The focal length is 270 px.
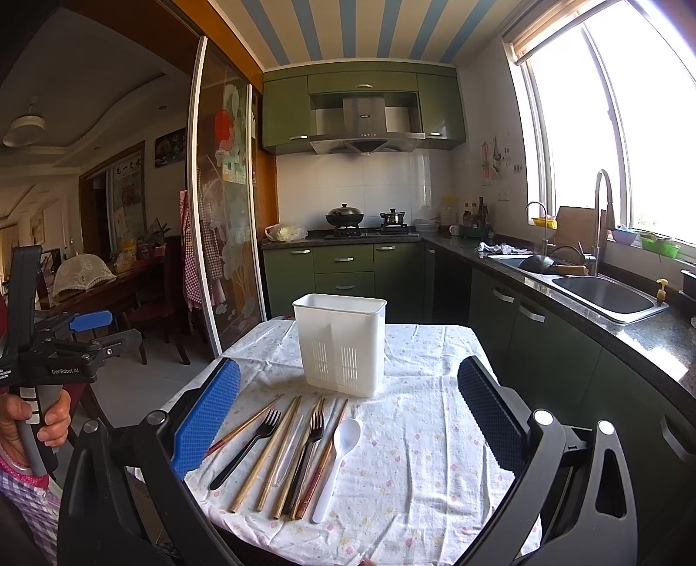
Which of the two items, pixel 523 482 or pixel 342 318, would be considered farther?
pixel 342 318

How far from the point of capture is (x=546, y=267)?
2.726 feet

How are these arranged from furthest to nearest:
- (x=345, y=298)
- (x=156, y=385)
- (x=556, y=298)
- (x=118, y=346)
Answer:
1. (x=156, y=385)
2. (x=556, y=298)
3. (x=345, y=298)
4. (x=118, y=346)

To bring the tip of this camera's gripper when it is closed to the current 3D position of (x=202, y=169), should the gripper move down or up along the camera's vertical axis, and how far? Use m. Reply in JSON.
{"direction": "up", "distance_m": 0.661}

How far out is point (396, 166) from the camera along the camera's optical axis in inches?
92.61

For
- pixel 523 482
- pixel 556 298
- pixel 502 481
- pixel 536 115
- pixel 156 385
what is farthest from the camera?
pixel 156 385

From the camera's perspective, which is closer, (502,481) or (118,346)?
(118,346)

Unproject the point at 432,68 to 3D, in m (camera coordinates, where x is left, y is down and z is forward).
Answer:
(-0.764, -1.935, 1.685)

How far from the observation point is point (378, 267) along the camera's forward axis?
2062mm

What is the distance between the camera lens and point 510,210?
61.33 inches

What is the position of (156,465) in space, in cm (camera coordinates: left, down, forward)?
(5.0, 4.7, 4.5)

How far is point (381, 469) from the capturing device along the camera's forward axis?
27.7 centimetres

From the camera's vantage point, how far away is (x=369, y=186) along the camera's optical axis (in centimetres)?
241.1

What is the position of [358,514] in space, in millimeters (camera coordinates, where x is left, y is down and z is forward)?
(-14, 246, 213)

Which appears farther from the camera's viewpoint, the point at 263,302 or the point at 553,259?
the point at 263,302

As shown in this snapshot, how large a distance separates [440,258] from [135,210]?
3.499 metres

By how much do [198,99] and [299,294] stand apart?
1.605 meters

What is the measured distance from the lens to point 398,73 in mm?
1729

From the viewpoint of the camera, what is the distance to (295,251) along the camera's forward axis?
2039 mm

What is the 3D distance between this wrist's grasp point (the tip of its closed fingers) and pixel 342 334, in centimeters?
27.0

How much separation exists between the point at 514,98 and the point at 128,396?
10.742ft

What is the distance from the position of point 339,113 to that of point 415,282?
1751 mm

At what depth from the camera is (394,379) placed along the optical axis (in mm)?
464

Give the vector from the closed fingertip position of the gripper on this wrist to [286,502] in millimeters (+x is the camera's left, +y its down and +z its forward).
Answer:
(68, 208, 99)

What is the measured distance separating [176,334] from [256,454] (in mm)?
1901

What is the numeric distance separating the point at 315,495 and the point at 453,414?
9.29 inches

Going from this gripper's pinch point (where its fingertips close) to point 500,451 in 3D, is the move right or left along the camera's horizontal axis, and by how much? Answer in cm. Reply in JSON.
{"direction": "right", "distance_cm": 5.1}
